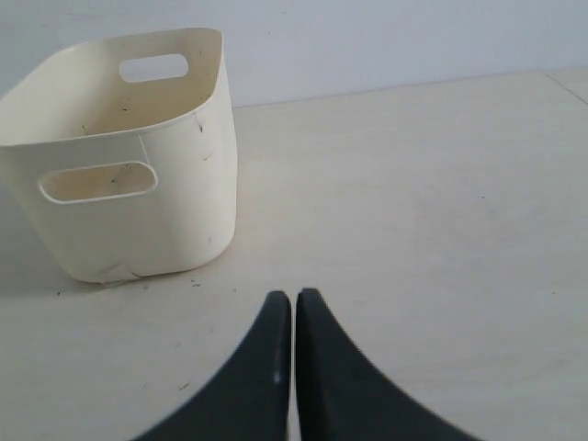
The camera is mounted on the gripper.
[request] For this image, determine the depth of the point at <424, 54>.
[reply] 648 mm
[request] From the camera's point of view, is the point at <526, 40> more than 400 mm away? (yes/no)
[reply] yes
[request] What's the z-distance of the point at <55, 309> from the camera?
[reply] 368 mm
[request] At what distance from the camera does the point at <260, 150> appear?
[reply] 560 mm
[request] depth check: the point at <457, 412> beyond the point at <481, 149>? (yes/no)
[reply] no
